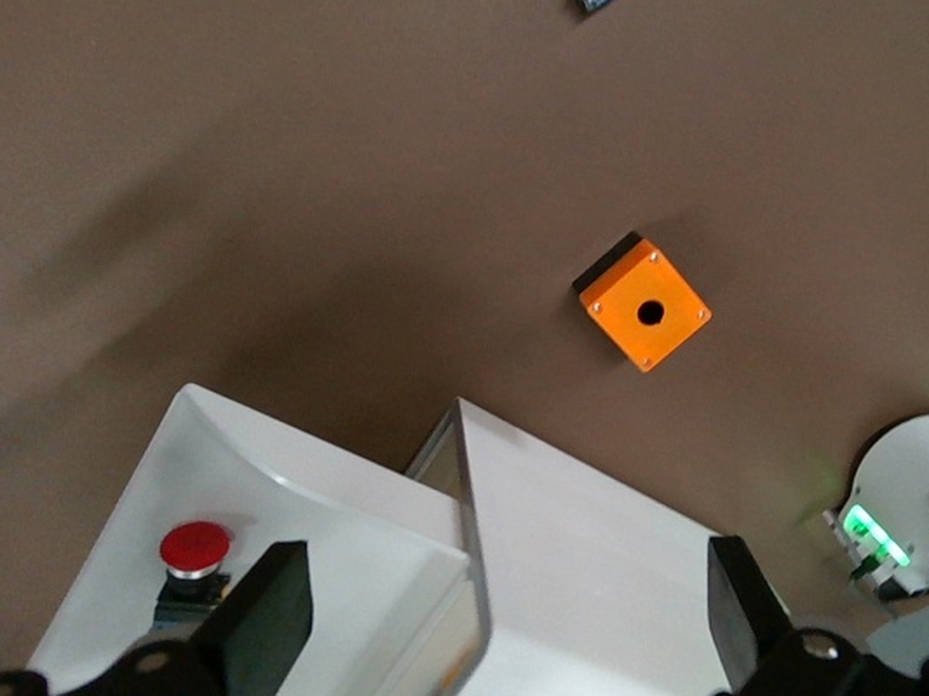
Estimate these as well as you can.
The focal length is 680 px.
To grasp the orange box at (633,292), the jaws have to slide right.
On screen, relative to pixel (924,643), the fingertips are higher.
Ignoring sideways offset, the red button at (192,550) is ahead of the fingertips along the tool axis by 23.7cm.
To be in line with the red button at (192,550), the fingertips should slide 20.9cm to the left.
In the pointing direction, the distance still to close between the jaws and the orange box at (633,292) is 37.0cm.
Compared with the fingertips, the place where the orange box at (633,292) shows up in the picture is higher.
